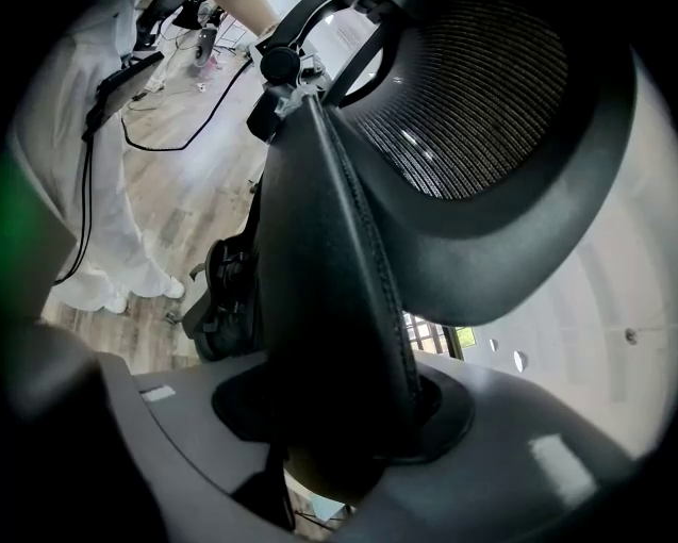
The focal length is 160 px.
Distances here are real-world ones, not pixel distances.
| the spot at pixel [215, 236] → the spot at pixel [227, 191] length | 0.47 meters |
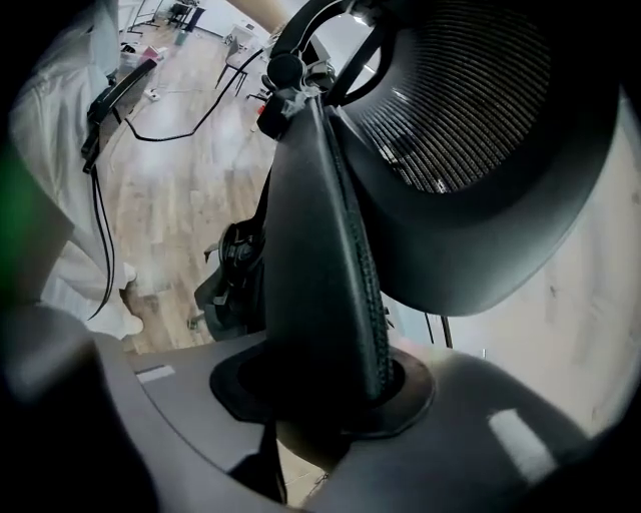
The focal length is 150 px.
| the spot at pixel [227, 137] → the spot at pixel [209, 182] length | 0.71 meters |
